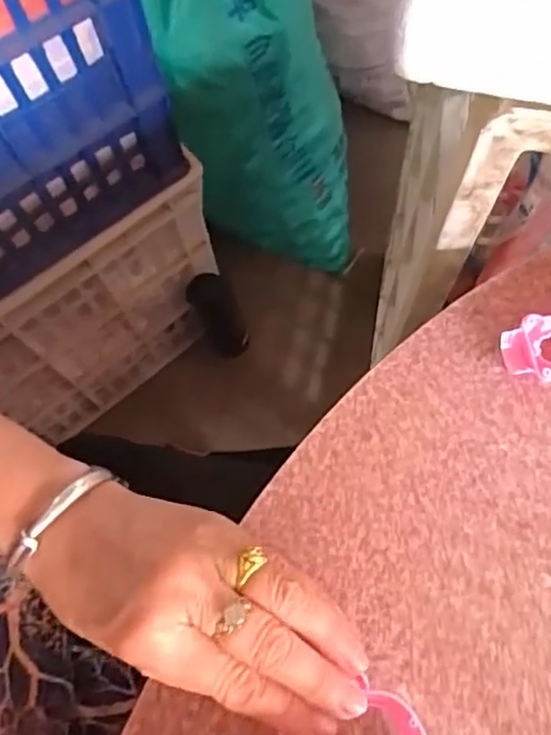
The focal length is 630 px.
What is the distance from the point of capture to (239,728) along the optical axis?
0.959 ft

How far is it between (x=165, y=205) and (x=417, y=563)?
0.592m

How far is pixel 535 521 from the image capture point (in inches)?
12.16

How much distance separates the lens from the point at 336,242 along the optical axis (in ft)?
3.644

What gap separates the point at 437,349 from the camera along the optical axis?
0.339 m

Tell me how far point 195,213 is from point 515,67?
63.7 cm

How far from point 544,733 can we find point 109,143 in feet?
2.082

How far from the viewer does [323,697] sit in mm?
259

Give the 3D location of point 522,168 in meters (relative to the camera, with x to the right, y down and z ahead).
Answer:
(0.354, -0.282, 0.846)

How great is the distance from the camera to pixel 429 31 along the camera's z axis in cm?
25.9

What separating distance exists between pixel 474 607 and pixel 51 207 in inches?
23.22

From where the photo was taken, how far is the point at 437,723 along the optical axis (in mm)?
286

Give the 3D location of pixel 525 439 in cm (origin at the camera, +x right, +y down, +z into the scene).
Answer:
(13.4, 3.7, 32.1)

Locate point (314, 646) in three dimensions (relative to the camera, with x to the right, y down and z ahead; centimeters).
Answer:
(1.9, 11.4, 26.3)

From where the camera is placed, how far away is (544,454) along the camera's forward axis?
1.044 ft

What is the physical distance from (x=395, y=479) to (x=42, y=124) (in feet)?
1.580

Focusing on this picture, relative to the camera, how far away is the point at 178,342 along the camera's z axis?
3.605 feet
